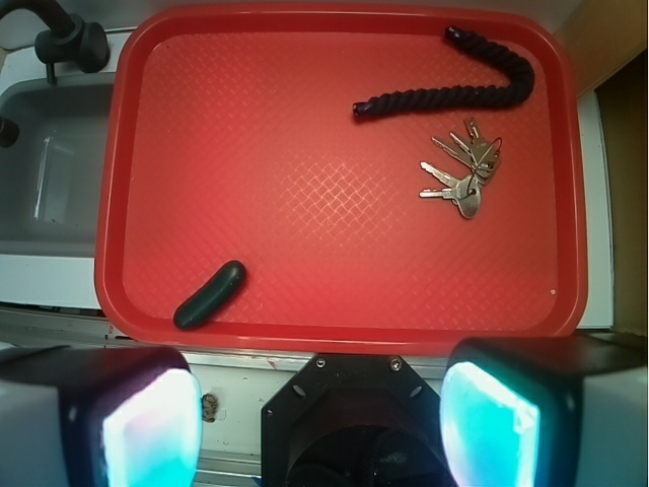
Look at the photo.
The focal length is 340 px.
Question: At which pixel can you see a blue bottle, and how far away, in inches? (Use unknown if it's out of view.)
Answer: unknown

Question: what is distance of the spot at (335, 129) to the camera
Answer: 11.8 inches

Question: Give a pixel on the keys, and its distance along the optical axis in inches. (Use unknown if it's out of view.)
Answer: (469, 193), 11.4 inches

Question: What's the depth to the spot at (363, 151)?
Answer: 11.7 inches

